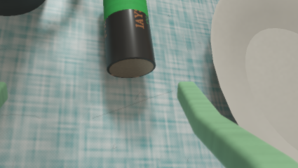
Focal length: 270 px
In the left-right direction, how far is the battery from the fingers, in m? Answer in JSON. Positive means right.

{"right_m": 0.019}

In the left-right direction, how far is the plate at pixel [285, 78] from the fingers, in m? Answer in JSON. Use signs: + is right.

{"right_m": 0.163}

The plate: how far in front of the fingers, along the direction the hand points, in m? Answer in JSON.

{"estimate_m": 0.111}

would 0.1 meters of forward travel leave the gripper short of the battery
Answer in JSON.

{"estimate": false}

Per the end effector's camera, does it need to go up or down to point at the battery? Answer in JSON.

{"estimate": "up"}

